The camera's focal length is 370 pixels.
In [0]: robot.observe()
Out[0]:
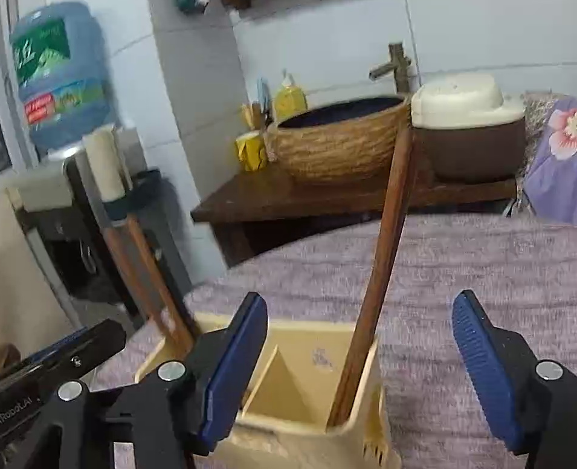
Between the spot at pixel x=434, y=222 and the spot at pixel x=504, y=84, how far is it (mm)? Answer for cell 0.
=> 673
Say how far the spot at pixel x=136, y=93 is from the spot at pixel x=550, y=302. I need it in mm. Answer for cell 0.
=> 1033
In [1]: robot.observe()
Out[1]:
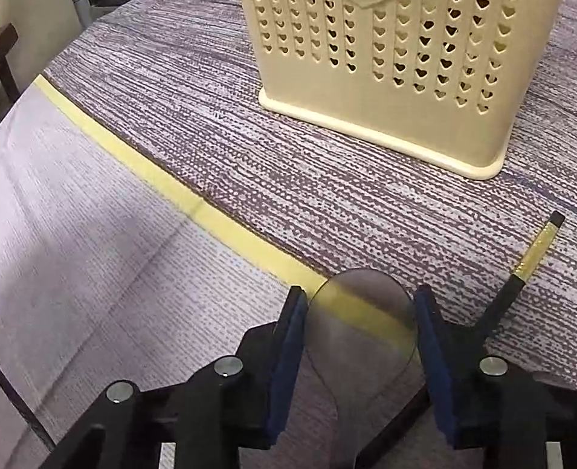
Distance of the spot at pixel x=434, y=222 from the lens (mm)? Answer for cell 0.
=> 560
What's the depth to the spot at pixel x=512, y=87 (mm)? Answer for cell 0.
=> 894
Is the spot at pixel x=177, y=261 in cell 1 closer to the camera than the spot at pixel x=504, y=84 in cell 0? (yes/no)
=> yes
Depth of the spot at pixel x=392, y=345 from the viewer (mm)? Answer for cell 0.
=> 370
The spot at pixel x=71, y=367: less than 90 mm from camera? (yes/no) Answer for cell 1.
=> no
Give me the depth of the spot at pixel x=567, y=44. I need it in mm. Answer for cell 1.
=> 199
